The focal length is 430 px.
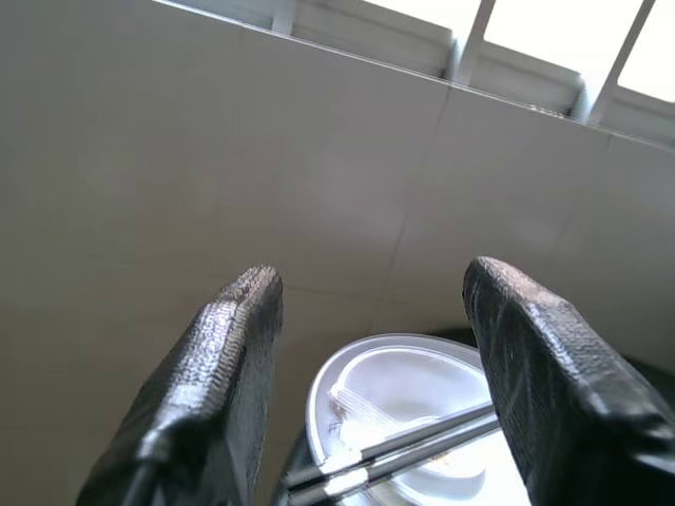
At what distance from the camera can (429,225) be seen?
46.2 centimetres

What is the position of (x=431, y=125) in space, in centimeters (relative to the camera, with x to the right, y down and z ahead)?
(9.4, -12.0, 42.2)

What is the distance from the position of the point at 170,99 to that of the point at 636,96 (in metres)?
0.537

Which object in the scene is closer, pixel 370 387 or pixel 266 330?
pixel 266 330

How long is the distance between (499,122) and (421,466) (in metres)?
0.332

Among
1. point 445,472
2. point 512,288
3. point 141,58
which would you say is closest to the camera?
point 512,288

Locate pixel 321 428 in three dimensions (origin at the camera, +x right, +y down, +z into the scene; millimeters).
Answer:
(-10, 114, 270)

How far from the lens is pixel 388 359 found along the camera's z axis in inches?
13.94

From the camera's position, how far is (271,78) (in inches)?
15.13

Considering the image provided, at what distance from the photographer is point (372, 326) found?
0.501 m

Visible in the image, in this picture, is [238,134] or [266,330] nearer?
[266,330]

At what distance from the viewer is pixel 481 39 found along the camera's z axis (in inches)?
18.77

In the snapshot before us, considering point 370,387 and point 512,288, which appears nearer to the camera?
point 512,288

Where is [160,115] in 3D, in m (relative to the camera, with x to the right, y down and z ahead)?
(-0.159, -0.119, 0.384)

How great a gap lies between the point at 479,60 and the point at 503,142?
4.52 inches

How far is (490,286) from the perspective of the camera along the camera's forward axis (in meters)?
0.087

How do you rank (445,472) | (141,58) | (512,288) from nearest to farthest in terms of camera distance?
(512,288) < (445,472) < (141,58)

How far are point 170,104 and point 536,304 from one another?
384mm

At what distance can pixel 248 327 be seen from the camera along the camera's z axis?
0.071 meters

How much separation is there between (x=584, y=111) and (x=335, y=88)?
33.3 centimetres

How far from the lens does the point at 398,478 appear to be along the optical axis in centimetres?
24.6

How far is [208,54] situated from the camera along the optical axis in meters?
0.370
